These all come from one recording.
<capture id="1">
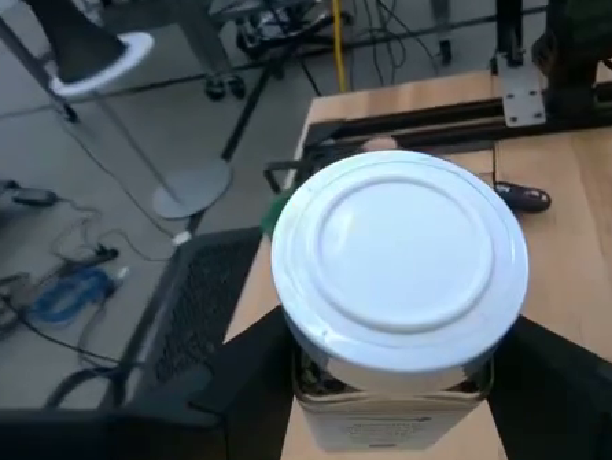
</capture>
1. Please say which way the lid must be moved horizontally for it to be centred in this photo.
Left
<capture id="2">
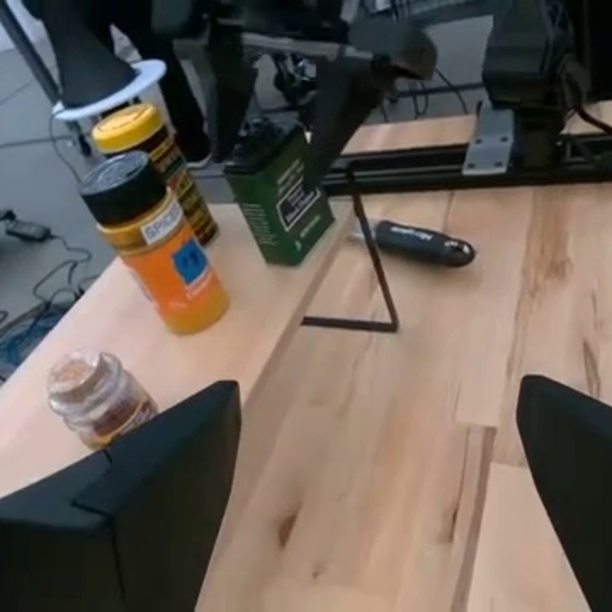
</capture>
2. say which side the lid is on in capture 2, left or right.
Left
